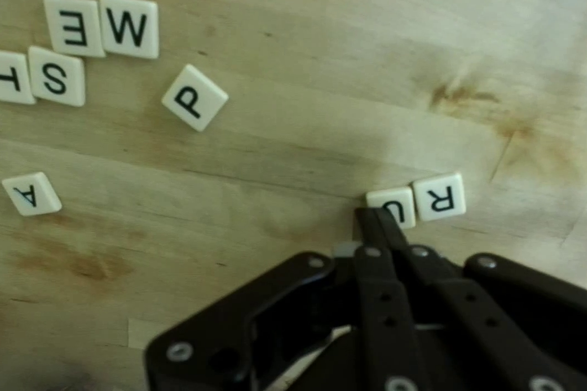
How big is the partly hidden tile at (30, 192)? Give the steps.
True size ≈ 1.9 cm
Edge pixels: (21, 175), (43, 213)
Size in the image = √((43 − 21)² + (213 − 175)²) = 44 px
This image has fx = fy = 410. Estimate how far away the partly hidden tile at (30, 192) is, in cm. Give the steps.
Distance = focal length × true size ÷ size in the image = 410 × 1.9 ÷ 44 = 17.7 cm
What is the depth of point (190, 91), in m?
0.150
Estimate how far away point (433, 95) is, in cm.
14.9
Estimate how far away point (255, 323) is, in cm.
9.5
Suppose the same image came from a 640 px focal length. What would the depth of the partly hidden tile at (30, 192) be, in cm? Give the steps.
Distance = focal length × true size ÷ size in the image = 640 × 1.9 ÷ 44 = 27.6 cm
